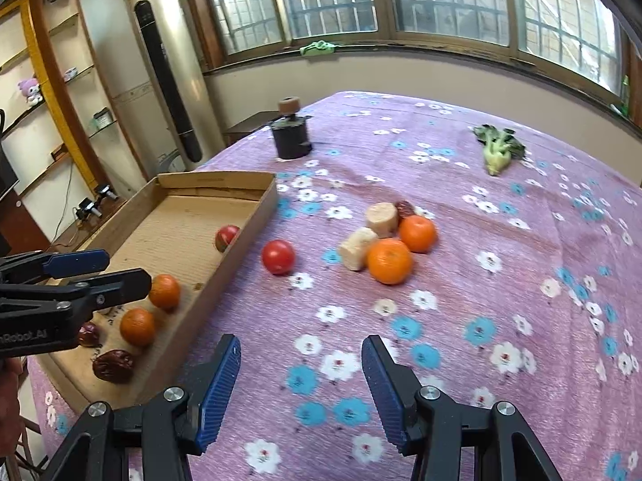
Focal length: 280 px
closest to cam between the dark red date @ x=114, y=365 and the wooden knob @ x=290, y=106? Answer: the dark red date
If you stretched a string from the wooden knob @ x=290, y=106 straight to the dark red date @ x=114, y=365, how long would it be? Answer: approximately 38.9 cm
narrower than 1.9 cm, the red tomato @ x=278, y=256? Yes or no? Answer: no
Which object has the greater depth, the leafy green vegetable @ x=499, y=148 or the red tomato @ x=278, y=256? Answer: the leafy green vegetable
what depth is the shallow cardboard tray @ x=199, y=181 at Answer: approximately 34.0 cm
